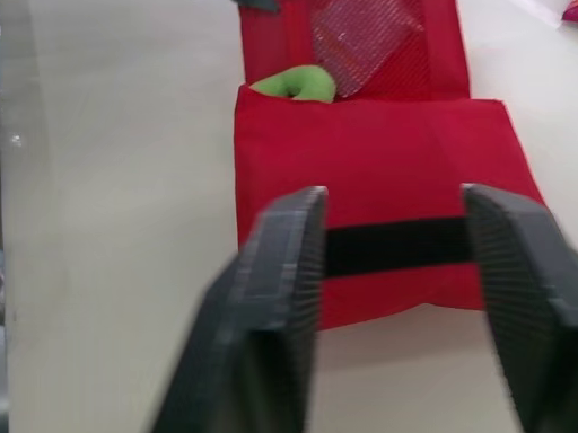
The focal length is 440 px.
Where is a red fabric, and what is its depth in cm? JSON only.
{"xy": [381, 29], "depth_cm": 36.2}
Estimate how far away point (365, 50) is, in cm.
36.0
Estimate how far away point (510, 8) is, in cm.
54.5
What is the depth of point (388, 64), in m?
0.361
